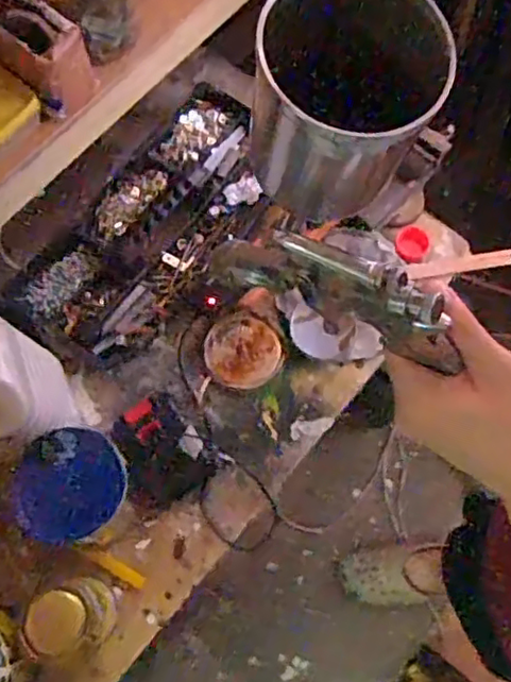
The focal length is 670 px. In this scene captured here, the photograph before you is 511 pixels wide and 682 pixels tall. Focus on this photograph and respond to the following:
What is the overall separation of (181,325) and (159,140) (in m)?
0.24

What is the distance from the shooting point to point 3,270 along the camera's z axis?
0.78 meters

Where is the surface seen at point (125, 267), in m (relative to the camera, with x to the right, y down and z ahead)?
(-0.150, -0.088, 0.776)

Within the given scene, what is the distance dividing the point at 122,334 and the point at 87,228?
13.2cm

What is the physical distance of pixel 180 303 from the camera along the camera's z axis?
2.506 feet

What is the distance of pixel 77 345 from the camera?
2.464ft

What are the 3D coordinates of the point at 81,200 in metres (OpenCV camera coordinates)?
(-0.202, -0.166, 0.777)

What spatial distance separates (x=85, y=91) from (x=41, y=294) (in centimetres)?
22.9

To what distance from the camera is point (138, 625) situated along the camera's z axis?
67.7 centimetres

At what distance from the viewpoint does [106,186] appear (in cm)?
78.9

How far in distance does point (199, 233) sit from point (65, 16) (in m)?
0.26

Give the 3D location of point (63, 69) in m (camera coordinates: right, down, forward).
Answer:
(-0.198, -0.281, 0.685)

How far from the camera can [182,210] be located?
77.9 centimetres

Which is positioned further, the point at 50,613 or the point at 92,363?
the point at 92,363

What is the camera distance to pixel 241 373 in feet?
2.45

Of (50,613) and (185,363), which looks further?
(185,363)

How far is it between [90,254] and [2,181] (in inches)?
5.72

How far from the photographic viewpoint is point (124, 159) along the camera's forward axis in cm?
80.7

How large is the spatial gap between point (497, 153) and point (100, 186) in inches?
19.47

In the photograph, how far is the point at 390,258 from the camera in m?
0.76
